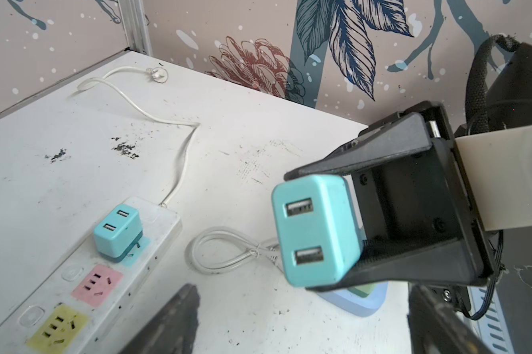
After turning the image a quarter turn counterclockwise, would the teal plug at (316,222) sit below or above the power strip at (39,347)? Above.
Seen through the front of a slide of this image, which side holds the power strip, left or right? Left.
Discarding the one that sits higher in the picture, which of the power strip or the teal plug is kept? The power strip.
